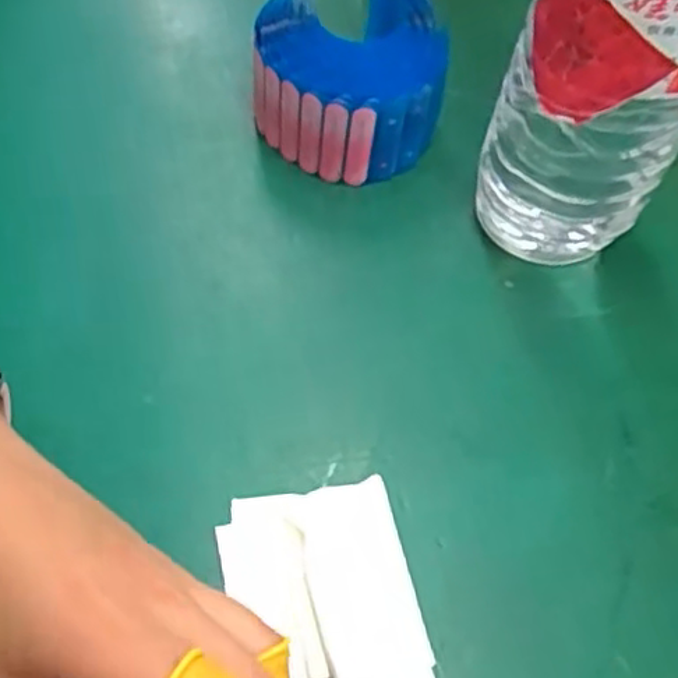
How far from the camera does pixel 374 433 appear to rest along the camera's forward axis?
33.3 centimetres

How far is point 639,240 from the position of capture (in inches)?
15.01

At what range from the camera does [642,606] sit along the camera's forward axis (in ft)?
1.029

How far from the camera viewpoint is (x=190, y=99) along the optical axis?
41.2 centimetres

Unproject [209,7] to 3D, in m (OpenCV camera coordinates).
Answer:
(-0.074, -0.193, 0.448)

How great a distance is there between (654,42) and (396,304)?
5.82 inches

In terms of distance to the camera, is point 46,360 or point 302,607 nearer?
point 302,607

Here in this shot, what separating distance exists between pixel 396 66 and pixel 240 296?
0.396 ft

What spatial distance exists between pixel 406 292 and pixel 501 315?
0.041 meters

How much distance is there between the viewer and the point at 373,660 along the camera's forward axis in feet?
0.920

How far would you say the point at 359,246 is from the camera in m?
0.377

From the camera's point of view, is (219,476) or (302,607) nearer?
(302,607)

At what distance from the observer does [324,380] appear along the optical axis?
342 millimetres

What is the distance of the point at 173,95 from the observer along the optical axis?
0.415m

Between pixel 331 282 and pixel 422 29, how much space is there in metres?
0.117

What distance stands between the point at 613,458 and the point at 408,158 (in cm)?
15.4

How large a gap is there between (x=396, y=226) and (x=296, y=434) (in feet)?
0.372

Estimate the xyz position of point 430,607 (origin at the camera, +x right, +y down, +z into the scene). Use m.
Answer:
(0.029, 0.091, 0.306)

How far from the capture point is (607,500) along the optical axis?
1.078 feet

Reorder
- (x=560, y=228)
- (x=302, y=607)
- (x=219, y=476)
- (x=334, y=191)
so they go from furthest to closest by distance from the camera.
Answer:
(x=334, y=191) → (x=560, y=228) → (x=219, y=476) → (x=302, y=607)

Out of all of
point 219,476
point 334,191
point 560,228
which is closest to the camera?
point 219,476

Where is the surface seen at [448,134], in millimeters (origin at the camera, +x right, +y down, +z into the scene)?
(53, -103, 408)
